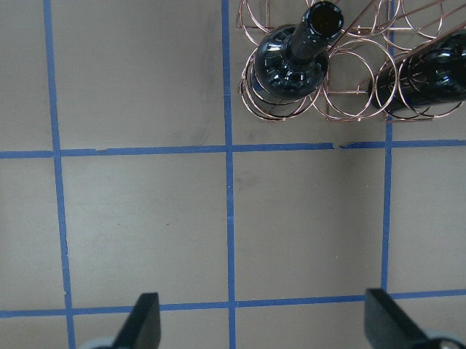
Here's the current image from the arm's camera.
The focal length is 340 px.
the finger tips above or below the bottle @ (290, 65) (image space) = below
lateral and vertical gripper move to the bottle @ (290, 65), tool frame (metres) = right: 0.036, up: 0.141
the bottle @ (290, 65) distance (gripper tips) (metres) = 0.209
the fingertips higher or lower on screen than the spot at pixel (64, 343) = higher
